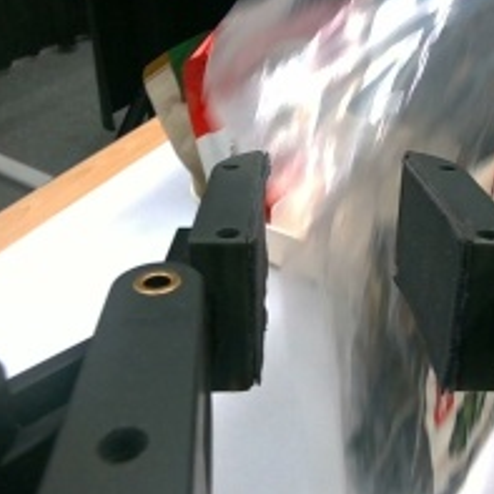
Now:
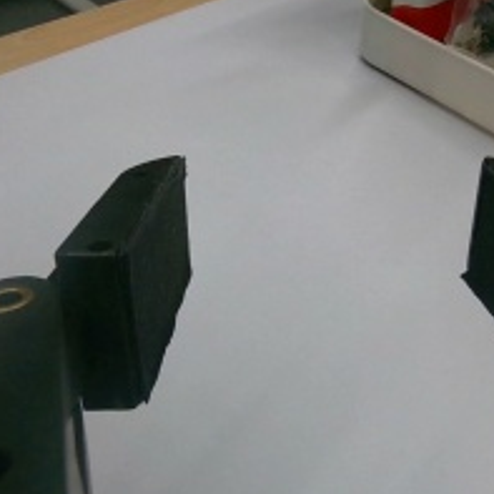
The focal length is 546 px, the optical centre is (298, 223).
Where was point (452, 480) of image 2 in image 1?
out of view
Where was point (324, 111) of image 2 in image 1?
hidden
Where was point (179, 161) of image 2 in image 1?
on the gripper
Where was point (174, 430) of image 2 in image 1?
out of view
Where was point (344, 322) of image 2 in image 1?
out of view
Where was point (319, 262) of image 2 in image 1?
hidden
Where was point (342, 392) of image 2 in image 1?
out of view
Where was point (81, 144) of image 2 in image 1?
out of view
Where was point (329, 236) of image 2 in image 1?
hidden
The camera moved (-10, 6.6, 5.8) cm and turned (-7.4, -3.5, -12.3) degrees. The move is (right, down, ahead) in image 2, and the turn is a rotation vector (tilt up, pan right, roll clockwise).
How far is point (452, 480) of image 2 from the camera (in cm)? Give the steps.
In image 1: out of view, so can't triangulate
Depth ≈ 22.6 cm
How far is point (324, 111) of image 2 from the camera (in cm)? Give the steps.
In image 1: hidden, so can't triangulate
Depth ≈ 39.4 cm
